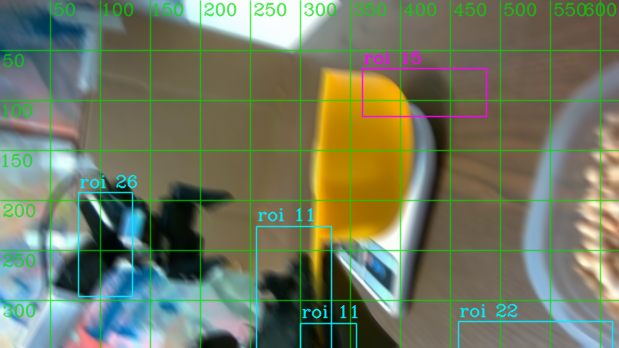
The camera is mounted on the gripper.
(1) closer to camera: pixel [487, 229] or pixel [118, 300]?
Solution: pixel [487, 229]
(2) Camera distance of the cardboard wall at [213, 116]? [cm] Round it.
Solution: ~108cm
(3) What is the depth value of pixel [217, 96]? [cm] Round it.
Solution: ~107cm
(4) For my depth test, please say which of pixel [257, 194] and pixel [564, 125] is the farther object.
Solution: pixel [257, 194]
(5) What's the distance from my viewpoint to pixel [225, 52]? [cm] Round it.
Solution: ~106cm
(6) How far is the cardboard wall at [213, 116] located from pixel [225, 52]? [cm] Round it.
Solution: ~22cm
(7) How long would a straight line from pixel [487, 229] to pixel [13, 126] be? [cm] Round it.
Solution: ~126cm
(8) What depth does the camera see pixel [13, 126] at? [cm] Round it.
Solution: ~94cm
